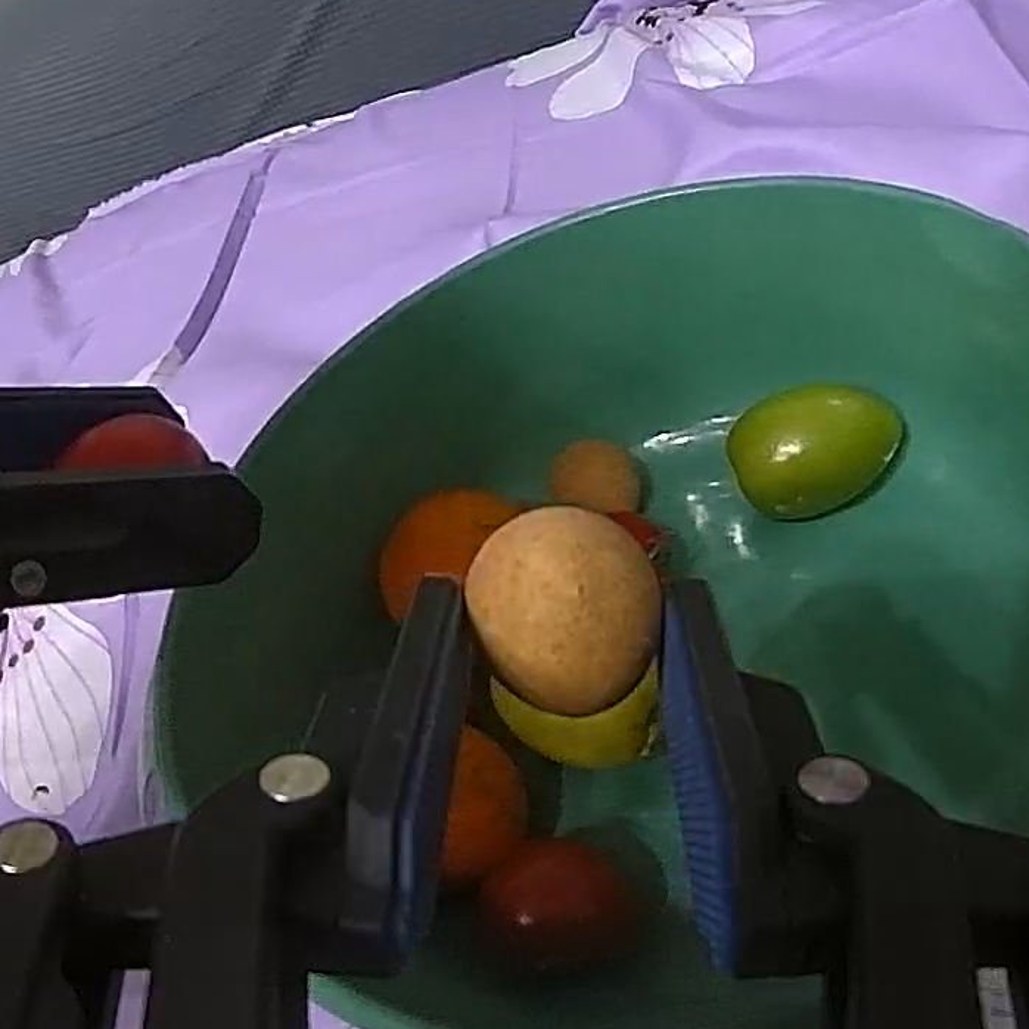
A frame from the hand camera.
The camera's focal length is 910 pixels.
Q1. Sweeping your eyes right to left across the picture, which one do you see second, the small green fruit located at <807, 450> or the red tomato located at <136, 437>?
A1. The red tomato.

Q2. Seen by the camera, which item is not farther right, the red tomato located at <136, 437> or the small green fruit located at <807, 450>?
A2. The red tomato.

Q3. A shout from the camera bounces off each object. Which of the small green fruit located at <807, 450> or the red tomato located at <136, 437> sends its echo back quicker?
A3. The red tomato.

